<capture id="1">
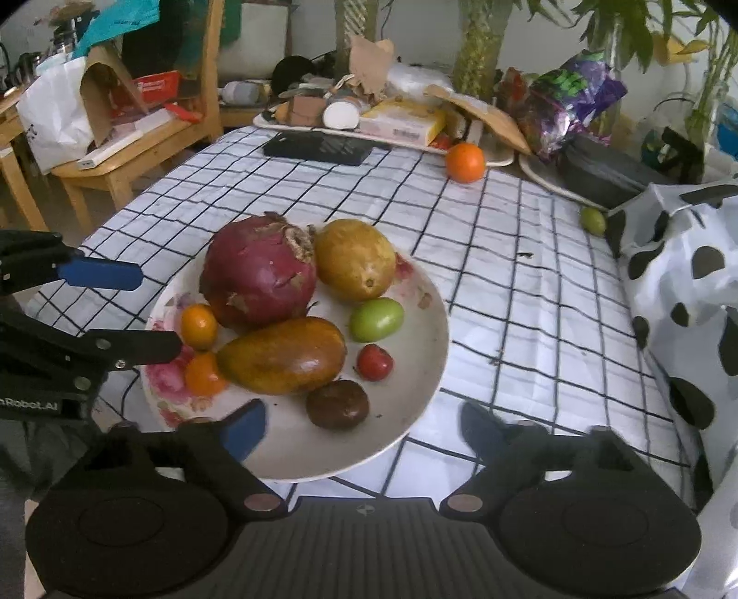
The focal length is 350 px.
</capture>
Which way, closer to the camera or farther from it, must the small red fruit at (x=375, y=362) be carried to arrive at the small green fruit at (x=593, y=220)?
farther
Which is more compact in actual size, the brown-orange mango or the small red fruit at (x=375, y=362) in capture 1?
small red fruit
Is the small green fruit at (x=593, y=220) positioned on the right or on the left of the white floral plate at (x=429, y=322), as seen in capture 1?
right
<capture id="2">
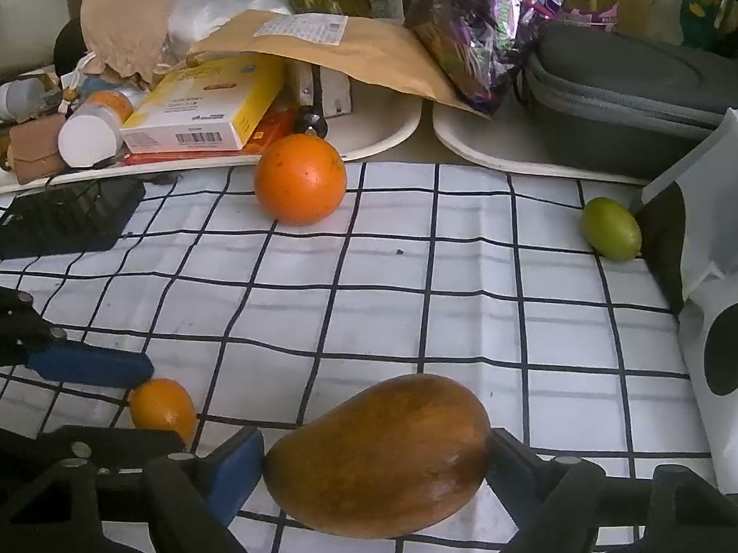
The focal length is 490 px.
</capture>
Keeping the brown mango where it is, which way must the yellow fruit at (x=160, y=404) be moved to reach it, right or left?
right
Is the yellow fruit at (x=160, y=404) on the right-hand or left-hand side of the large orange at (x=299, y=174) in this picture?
left
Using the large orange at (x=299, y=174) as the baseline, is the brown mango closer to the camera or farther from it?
closer
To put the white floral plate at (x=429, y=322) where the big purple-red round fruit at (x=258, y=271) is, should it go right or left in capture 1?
left
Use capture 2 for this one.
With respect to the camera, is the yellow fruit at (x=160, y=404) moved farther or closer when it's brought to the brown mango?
closer
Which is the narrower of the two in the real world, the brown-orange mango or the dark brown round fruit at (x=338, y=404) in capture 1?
dark brown round fruit
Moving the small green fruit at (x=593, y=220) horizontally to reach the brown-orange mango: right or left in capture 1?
left
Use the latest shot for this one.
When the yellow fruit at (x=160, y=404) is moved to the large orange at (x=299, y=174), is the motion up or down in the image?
up
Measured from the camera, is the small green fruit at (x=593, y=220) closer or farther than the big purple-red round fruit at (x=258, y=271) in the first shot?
farther
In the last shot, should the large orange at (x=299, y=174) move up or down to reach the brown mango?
down
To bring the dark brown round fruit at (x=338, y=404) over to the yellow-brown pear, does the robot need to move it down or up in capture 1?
up
